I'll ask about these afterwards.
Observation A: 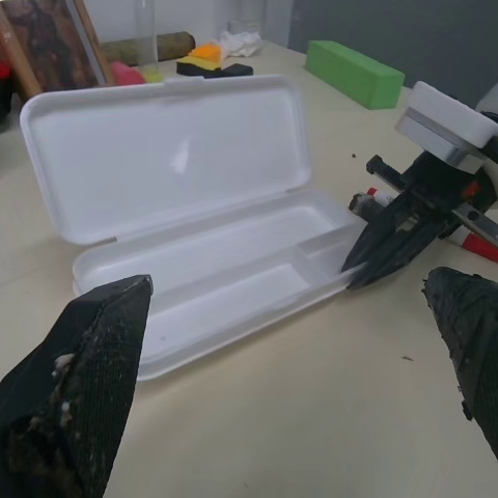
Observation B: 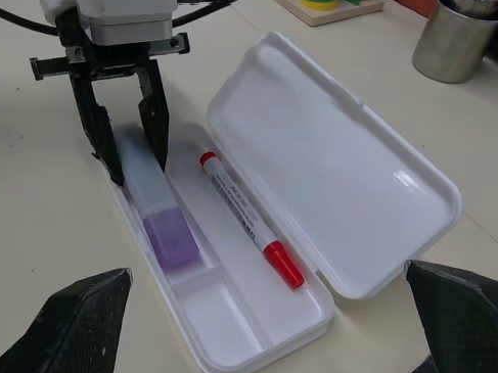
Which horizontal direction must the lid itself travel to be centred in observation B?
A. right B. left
B. left
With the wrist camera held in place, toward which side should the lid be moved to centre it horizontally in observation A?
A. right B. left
A. right
